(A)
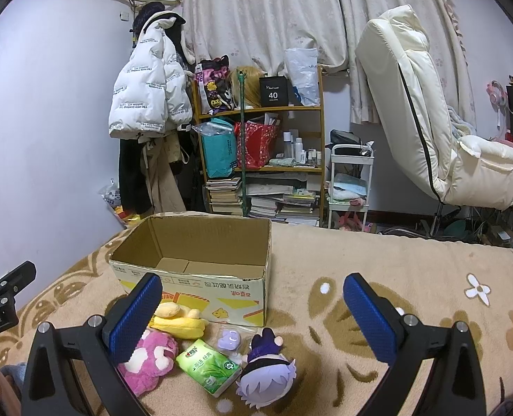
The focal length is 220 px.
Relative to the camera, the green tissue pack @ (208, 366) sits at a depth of twenty centimetres.
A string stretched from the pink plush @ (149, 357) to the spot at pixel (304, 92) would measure one hundred eleven centimetres.
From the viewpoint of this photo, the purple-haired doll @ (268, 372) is eighteen centimetres away.
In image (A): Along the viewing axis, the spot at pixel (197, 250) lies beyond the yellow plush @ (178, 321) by nineteen centimetres.
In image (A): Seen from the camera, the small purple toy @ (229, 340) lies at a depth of twenty-five centimetres.
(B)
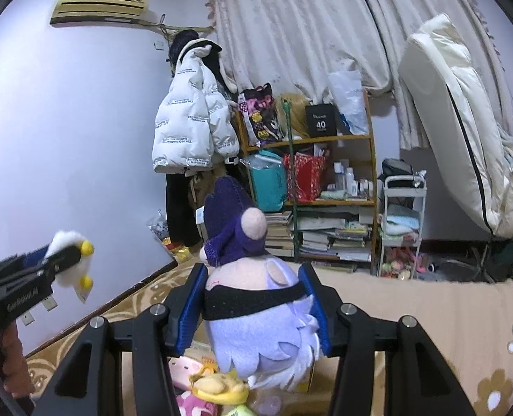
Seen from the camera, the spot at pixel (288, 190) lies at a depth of one hundred twelve centimetres.
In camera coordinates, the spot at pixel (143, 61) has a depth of one hundred eleven centimetres.
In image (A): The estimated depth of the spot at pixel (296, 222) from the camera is one hundred twenty centimetres.
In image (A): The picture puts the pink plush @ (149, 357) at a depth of nineteen centimetres.
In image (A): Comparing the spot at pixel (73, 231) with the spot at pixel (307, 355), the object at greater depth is the spot at pixel (73, 231).
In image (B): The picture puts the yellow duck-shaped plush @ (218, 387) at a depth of eighteen centimetres.
